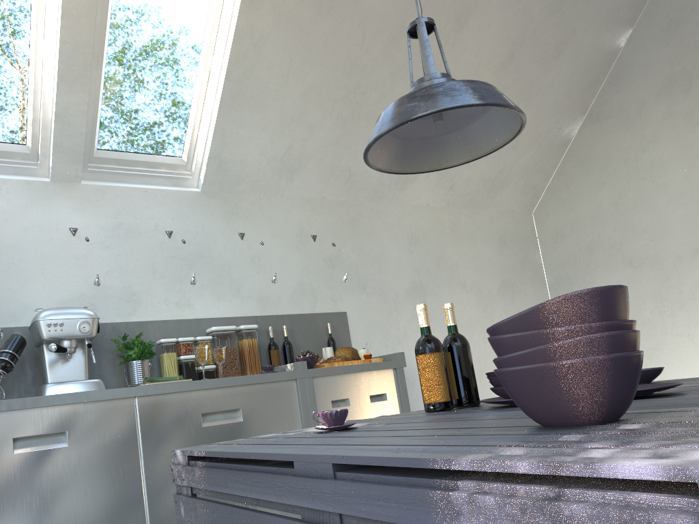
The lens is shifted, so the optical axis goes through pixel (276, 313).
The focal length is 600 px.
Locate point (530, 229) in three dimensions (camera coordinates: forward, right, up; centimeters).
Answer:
(573, 246, 80)

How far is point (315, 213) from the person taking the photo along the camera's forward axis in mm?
4526

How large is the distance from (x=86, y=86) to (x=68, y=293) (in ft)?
3.90

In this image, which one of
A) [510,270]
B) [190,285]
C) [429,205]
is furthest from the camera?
[510,270]

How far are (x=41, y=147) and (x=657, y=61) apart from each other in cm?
470

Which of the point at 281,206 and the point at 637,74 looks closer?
the point at 281,206

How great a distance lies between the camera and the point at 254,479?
1.23m

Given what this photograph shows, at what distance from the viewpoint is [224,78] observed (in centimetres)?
369

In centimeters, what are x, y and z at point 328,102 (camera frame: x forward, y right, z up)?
(410, 38, 144)

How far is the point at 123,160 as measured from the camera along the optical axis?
3872 mm

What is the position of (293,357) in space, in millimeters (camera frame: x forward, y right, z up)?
(4065, 116, -306)

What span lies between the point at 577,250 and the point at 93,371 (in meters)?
4.36

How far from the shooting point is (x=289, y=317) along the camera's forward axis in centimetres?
422

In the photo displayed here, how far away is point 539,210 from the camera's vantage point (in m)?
5.73

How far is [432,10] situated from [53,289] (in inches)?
121

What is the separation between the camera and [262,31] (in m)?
3.61

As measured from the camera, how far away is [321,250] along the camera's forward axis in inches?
177

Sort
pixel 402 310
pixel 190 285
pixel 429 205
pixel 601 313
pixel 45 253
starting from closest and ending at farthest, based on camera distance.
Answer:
pixel 601 313, pixel 45 253, pixel 190 285, pixel 402 310, pixel 429 205

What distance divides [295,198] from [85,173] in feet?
4.99

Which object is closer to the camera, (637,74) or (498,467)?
(498,467)

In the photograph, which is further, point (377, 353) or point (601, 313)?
point (377, 353)

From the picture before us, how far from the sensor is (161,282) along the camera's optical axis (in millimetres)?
3822

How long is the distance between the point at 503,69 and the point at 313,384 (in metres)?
2.94
